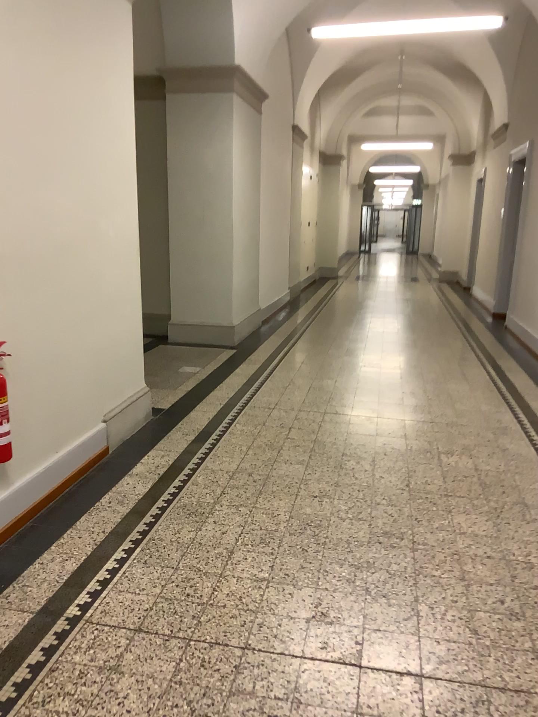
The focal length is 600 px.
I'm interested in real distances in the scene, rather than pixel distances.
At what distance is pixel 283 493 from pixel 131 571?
1.01 m

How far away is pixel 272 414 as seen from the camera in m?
4.50

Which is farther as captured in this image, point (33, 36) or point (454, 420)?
point (454, 420)

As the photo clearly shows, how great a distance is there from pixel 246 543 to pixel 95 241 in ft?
6.43

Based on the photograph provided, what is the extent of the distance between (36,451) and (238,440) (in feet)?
4.60

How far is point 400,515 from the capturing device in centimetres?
303

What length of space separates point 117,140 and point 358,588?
288cm

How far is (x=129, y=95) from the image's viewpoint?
376cm

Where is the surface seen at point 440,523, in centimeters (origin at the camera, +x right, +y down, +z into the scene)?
(85, 86, 295)

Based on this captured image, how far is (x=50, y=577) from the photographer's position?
246 cm

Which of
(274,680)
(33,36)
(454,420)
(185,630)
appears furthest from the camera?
(454,420)

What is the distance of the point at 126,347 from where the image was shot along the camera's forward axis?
4027 mm

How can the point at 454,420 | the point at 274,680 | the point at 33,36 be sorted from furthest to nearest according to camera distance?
the point at 454,420, the point at 33,36, the point at 274,680

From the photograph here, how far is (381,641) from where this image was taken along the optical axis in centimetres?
212

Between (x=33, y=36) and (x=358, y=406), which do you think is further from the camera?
(x=358, y=406)

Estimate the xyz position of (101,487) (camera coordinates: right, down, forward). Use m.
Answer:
(-0.91, 0.75, 3.27)

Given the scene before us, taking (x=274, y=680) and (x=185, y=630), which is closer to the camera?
(x=274, y=680)

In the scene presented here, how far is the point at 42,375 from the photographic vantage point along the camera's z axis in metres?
3.02

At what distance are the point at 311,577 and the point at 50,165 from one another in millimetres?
2321

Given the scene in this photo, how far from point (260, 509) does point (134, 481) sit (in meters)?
0.77

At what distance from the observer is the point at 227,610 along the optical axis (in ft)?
7.46

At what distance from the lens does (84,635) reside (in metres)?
2.12

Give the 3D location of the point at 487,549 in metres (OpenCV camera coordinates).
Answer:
(1.01, 0.91, 2.73)
